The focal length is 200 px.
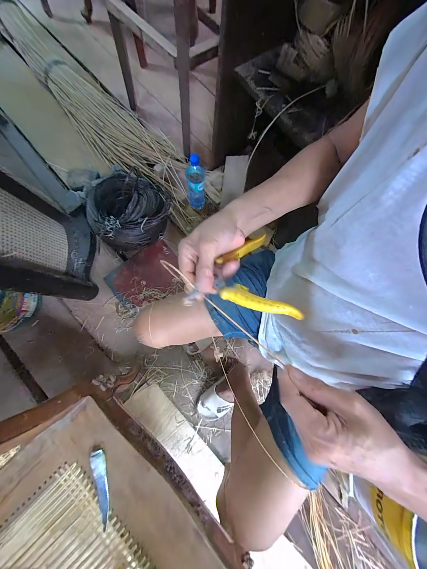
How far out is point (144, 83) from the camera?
1.033 m

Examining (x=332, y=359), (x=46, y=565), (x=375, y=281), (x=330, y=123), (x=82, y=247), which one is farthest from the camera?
(x=82, y=247)

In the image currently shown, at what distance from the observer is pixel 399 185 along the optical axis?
17.8cm

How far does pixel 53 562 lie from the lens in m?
0.375

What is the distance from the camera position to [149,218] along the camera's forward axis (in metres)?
0.740

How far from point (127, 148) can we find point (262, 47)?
602mm

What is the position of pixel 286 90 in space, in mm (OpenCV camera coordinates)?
(209, -554, 575)

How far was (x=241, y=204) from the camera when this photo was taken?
0.936 ft

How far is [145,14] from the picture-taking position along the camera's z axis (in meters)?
1.020

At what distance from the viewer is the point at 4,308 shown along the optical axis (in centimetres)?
68.5

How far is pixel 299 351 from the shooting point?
35.6 centimetres

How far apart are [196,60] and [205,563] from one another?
4.241 ft

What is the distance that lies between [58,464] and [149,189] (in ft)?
2.746

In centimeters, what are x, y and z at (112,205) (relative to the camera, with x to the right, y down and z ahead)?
(-41.8, -32.8, 83.8)

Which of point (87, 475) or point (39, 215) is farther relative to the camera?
point (39, 215)

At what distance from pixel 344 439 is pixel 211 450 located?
2.537ft

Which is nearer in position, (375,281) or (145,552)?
(375,281)

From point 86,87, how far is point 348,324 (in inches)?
56.00

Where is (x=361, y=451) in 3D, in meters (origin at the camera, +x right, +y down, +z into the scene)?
(0.128, 0.144, 0.175)

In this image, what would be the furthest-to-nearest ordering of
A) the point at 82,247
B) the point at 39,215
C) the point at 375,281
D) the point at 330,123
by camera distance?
the point at 82,247
the point at 39,215
the point at 330,123
the point at 375,281

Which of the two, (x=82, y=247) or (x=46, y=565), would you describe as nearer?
(x=46, y=565)

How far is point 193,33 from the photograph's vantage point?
1.073 metres

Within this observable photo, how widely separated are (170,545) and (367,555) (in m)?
0.876
